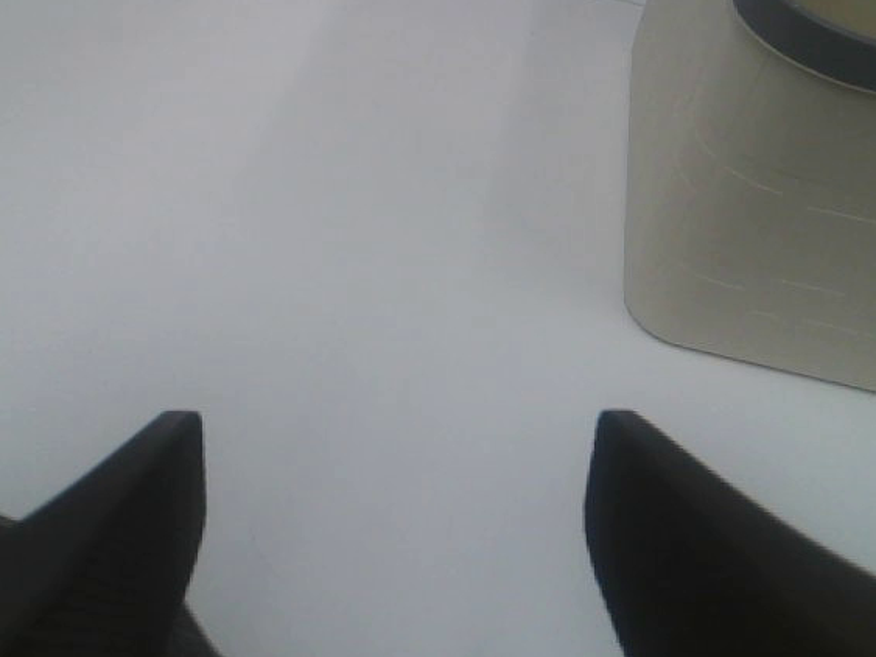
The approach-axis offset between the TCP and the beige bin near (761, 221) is 228 millimetres.
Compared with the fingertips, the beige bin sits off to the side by 167 millimetres right.
